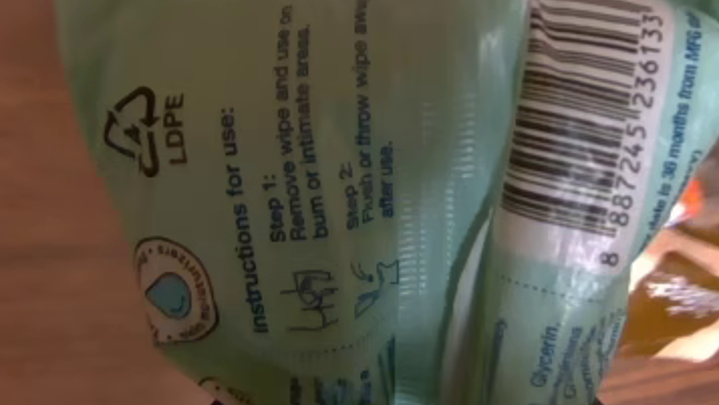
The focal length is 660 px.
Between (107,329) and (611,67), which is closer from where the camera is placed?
(611,67)

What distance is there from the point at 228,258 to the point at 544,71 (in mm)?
36

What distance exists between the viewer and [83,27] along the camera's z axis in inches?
2.67

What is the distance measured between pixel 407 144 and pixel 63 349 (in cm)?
28.4

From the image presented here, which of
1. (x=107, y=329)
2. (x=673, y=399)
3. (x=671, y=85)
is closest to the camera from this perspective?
(x=671, y=85)

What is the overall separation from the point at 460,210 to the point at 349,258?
0.039ft

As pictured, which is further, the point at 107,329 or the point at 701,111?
the point at 107,329

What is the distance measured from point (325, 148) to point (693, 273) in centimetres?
21.3

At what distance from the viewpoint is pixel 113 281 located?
11.33 inches

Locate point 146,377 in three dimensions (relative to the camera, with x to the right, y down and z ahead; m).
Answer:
(-0.095, 0.078, 0.312)

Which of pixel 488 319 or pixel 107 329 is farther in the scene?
pixel 107 329

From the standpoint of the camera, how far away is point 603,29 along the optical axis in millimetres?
60

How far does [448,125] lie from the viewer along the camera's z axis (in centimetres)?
6.2

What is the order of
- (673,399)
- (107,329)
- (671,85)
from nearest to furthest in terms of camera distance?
(671,85), (107,329), (673,399)

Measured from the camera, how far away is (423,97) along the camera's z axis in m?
0.061

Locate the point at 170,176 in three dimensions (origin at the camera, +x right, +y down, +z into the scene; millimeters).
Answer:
(-18, -3, 64)

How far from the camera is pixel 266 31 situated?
6.3 cm

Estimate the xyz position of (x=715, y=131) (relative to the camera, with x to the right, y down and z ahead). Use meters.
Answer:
(0.036, -0.007, 0.063)

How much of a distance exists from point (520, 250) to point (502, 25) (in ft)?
0.074

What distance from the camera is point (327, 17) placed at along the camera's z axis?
6.3 centimetres

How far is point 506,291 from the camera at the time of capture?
6.7 centimetres

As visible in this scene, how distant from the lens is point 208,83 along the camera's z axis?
62 millimetres
